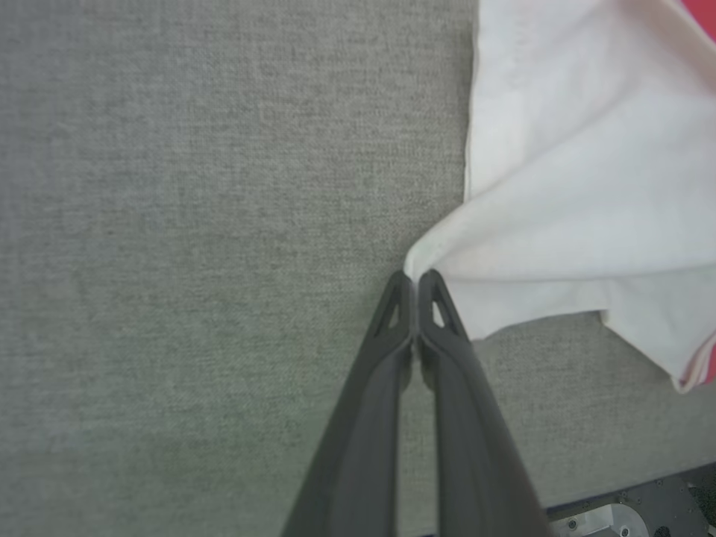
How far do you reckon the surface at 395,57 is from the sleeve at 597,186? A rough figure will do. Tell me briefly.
Around 7 centimeters, point to point.
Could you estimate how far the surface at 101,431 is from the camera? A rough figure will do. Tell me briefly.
10 centimeters or so.
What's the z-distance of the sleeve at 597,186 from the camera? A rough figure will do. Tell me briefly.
I'd say 11 centimeters.
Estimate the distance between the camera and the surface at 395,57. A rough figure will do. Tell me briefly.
10 centimeters from the camera.
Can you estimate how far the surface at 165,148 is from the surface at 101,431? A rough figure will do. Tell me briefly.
Just about 7 centimeters.
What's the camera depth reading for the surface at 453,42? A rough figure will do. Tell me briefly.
Its depth is about 10 centimeters.
